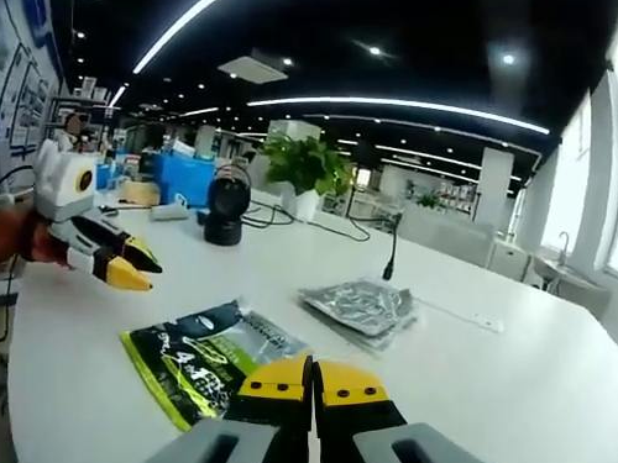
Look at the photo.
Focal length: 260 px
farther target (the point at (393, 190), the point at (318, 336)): The point at (393, 190).
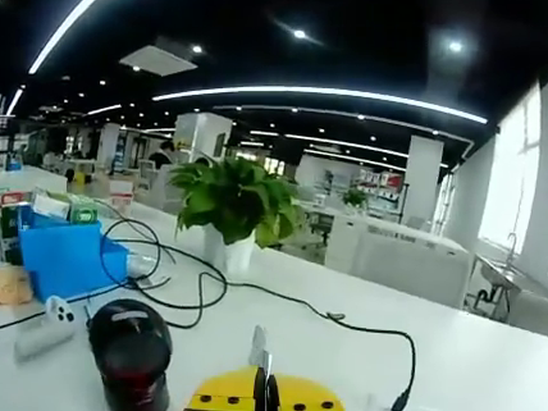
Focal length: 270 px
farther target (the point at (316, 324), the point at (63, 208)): The point at (316, 324).
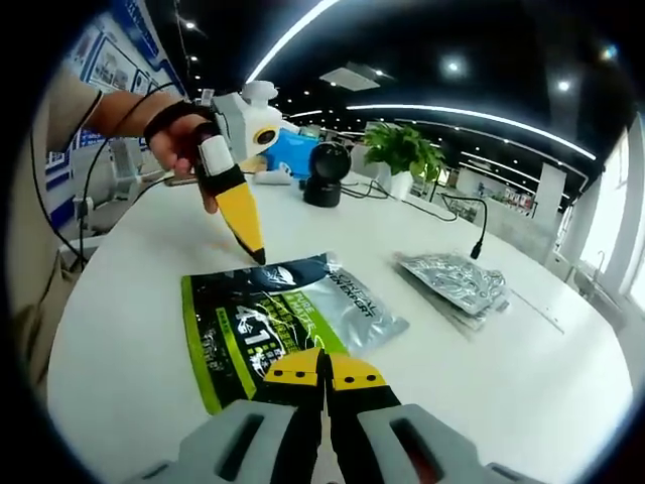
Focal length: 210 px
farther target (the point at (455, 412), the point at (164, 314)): The point at (164, 314).
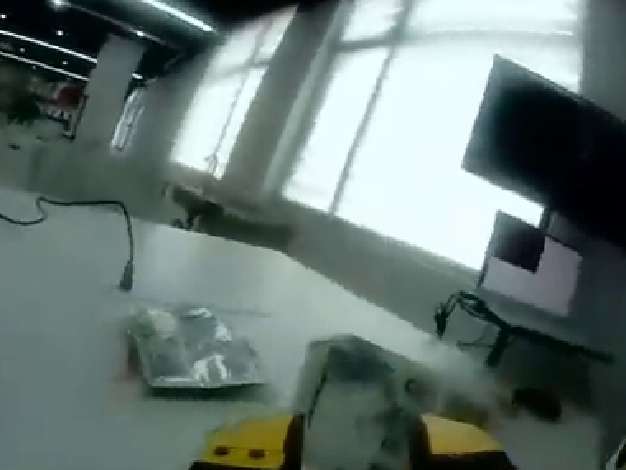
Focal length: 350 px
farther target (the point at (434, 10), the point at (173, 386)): The point at (434, 10).
